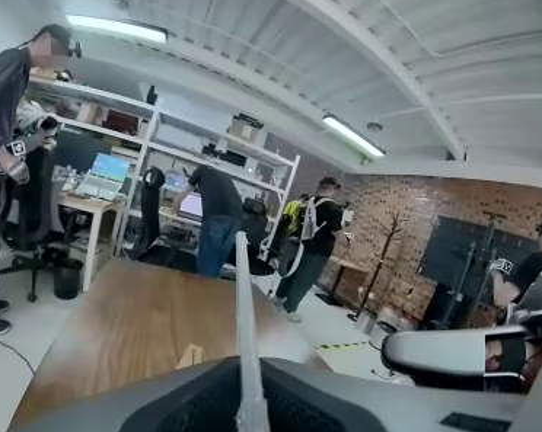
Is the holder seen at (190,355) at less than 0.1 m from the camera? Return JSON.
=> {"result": false}
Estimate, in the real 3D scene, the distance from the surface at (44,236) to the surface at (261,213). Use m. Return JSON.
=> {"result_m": 2.29}
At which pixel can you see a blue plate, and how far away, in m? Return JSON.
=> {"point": null, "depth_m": null}
